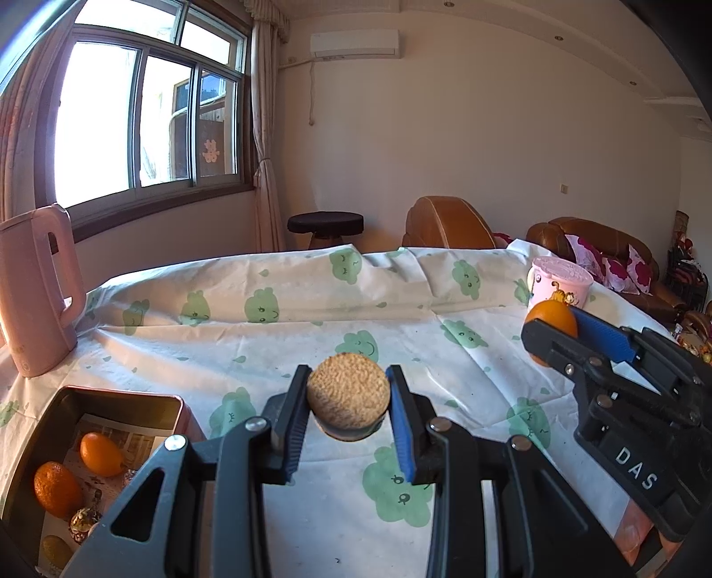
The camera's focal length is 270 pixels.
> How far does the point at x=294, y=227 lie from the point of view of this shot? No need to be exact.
It's 197 centimeters away.
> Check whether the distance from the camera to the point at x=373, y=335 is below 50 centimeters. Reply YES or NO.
YES.
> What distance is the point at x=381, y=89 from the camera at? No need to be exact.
I'd say 182 centimeters.
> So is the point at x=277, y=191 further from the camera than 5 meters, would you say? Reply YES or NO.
NO.
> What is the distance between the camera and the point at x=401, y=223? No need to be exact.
Around 235 centimeters.
